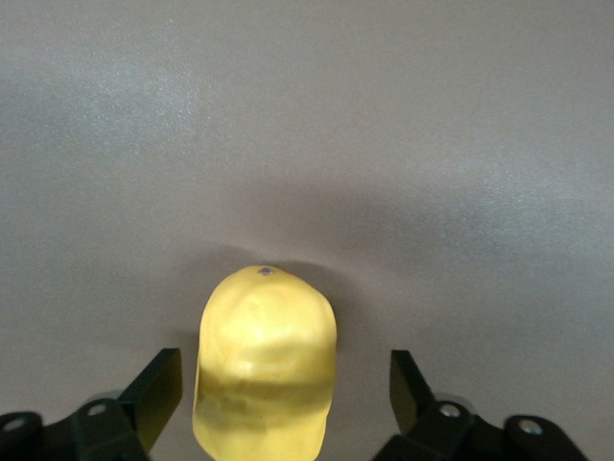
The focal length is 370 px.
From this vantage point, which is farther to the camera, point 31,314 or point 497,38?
point 31,314

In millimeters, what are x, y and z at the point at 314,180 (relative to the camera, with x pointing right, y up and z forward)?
(2, 23, 157)

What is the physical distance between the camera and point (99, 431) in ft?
0.31

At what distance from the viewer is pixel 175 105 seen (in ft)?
0.50

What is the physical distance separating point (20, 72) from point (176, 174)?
7.4cm

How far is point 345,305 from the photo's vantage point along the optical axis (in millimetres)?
166

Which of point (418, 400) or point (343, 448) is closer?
point (418, 400)

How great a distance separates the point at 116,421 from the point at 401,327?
0.381 feet

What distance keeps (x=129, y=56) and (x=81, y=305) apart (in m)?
0.11

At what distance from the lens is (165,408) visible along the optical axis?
0.14 metres

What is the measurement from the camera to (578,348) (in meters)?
0.17

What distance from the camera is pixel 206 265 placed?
16.3 cm

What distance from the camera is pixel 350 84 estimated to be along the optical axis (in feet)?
0.50

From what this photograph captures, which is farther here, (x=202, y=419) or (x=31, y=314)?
(x=31, y=314)

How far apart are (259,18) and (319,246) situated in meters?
0.10

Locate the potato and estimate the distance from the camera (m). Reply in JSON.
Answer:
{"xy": [266, 365], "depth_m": 0.126}

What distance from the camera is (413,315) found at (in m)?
0.17

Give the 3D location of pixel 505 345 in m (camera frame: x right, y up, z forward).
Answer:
(0.089, -0.050, 0.168)
